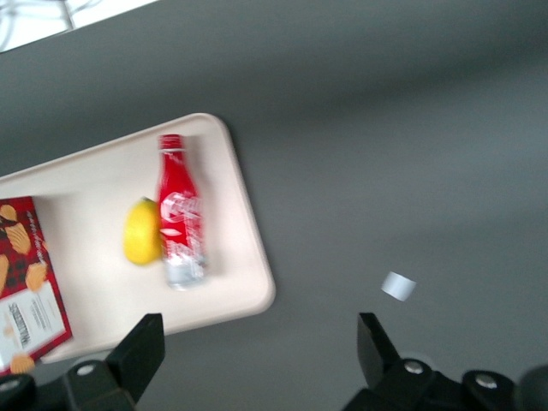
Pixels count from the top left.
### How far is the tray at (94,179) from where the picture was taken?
~45.2 cm.

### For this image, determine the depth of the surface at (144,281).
~45.7 cm.

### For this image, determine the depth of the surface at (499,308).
~43.4 cm.

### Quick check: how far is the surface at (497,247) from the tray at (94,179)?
~54.7 cm.

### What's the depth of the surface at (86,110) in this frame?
~44.3 cm.

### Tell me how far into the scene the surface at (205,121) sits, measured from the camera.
~43.4 cm.

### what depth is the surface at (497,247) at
~42.7 cm.

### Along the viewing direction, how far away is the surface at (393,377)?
~9.2 cm.

